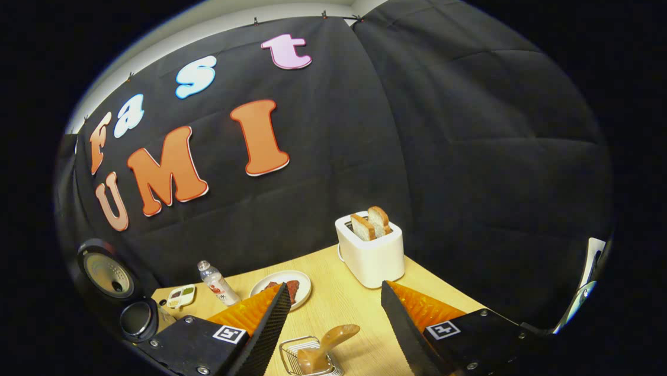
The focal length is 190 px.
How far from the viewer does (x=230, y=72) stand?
53.8 cm

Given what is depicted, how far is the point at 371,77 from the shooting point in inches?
28.48

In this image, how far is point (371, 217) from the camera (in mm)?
477

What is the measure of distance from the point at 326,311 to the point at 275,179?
20.40 inches

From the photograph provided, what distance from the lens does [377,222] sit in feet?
1.472

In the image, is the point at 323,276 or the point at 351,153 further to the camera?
the point at 351,153

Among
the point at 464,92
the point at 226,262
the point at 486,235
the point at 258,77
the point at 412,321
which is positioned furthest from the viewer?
the point at 226,262

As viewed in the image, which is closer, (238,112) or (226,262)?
(238,112)

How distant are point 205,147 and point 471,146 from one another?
930 millimetres

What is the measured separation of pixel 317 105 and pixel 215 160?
17.52 inches

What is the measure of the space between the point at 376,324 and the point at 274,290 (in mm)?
328

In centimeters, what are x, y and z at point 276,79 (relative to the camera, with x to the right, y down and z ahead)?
(-21.8, -48.7, 60.9)

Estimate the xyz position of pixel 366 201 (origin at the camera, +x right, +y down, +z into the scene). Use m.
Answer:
(0.144, 0.067, 0.805)

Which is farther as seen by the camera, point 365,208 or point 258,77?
point 365,208

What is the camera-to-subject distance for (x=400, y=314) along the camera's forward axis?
0.085m

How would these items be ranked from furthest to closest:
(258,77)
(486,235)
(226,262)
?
(226,262)
(258,77)
(486,235)

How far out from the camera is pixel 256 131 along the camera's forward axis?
2.040 feet

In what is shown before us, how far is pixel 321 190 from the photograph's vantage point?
73.5 centimetres

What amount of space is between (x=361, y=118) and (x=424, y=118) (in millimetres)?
260

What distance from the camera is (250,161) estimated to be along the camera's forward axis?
63.2cm

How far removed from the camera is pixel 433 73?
51.6 centimetres

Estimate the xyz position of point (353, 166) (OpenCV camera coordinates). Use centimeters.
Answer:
(8.0, -9.7, 76.1)

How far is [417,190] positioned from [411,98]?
1.476 ft
